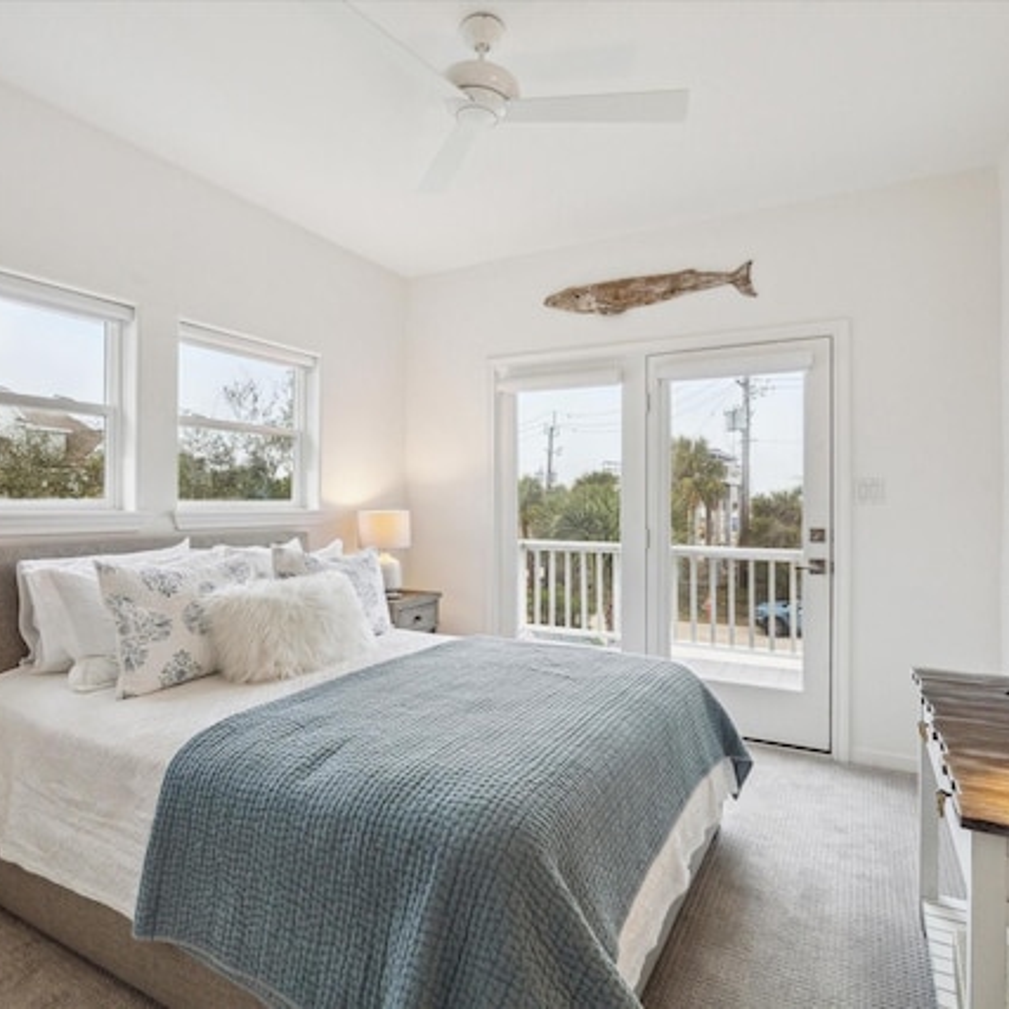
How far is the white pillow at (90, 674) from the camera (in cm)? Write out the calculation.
Opposite edges: (68, 674), (119, 674)
Actual size ~ 16.1 cm
Size in the image = 119 - 68 = 51 px
Focal length ~ 680 px
Depth = focal length * actual size / size in the image = 680 * 16.1 / 51 = 214.7 cm
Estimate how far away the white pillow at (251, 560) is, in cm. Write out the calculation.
Opposite edges: (212, 551), (272, 551)
Actual size ~ 24.0 cm
Size in the image = 272 - 212 = 60 px
Depth = focal length * actual size / size in the image = 680 * 24.0 / 60 = 272.0 cm
